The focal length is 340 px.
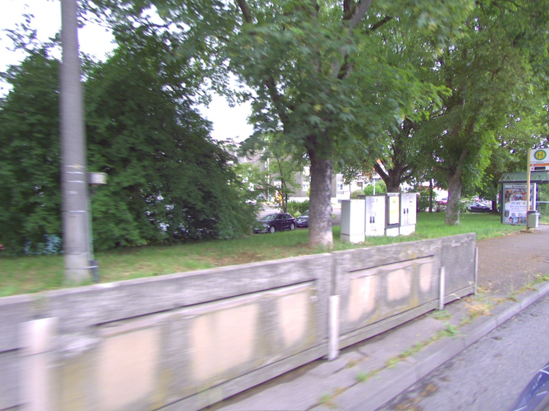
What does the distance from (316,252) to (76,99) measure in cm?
485

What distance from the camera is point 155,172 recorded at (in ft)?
25.5

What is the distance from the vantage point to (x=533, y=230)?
1464 cm

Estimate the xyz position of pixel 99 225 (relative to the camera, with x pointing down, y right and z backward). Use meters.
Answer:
(0.38, -3.40, -6.65)

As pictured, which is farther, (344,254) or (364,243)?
(364,243)

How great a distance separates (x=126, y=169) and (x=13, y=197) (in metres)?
2.10

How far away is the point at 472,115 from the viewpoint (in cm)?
1283

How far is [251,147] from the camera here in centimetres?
566

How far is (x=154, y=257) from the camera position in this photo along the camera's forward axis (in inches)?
262

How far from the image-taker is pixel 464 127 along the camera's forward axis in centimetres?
1359

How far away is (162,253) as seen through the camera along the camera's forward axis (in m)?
7.09

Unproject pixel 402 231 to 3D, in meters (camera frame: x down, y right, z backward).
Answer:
(0.86, 4.38, -11.61)

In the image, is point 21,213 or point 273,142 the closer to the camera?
point 273,142

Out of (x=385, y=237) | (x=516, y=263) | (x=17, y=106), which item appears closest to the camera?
(x=17, y=106)

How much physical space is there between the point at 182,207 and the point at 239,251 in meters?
3.61

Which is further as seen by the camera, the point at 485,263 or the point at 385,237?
the point at 385,237

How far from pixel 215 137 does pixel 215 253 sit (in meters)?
5.61

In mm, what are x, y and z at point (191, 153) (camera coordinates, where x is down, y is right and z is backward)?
(-1632, -2693, -11099)

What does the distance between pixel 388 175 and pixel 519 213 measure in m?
8.82

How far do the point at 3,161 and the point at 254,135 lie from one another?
17.6 feet

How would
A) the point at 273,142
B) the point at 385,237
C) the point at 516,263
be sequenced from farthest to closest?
the point at 385,237 → the point at 516,263 → the point at 273,142

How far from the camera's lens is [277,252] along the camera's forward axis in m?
7.17

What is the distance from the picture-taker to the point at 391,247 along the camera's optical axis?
328 inches
